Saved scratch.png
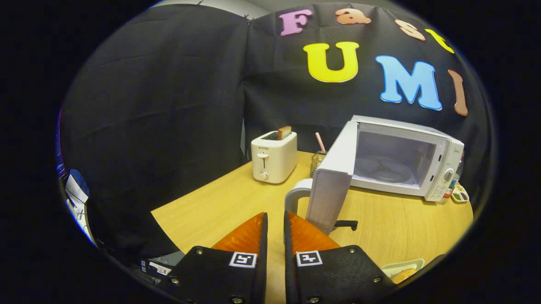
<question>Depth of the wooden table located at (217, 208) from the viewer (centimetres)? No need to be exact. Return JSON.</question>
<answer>{"answer_cm": 40}</answer>
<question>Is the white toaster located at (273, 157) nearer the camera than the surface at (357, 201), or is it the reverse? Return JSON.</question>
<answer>{"answer": "surface at (357, 201)"}</answer>
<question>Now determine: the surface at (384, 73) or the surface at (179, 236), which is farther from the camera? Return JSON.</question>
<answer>{"answer": "surface at (384, 73)"}</answer>
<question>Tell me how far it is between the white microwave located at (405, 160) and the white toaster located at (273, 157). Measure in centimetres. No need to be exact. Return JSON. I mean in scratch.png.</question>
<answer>{"answer_cm": 52}</answer>
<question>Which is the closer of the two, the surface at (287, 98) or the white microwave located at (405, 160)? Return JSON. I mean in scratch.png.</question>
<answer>{"answer": "white microwave located at (405, 160)"}</answer>
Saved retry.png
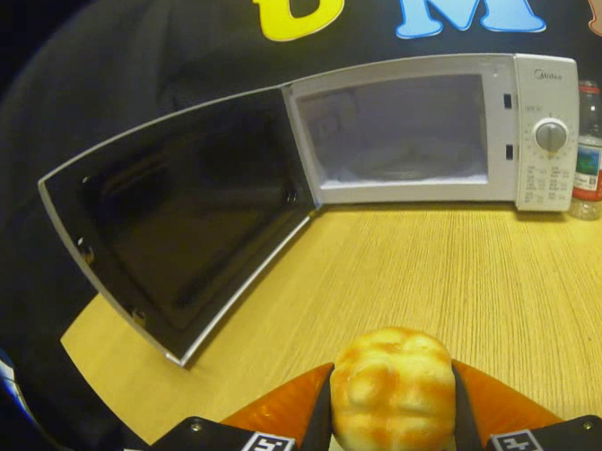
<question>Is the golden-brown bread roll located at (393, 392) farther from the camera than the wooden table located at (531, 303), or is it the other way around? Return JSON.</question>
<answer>{"answer": "wooden table"}</answer>
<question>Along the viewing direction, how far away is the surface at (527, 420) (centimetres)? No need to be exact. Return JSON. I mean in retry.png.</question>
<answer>{"answer_cm": 5}</answer>
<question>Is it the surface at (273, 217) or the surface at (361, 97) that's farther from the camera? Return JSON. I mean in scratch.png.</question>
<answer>{"answer": "surface at (361, 97)"}</answer>
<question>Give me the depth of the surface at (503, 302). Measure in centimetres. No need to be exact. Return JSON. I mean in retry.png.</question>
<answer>{"answer_cm": 21}</answer>
